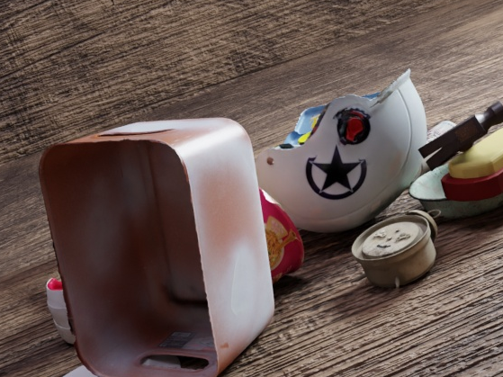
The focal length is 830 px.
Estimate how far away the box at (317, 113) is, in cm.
139.9
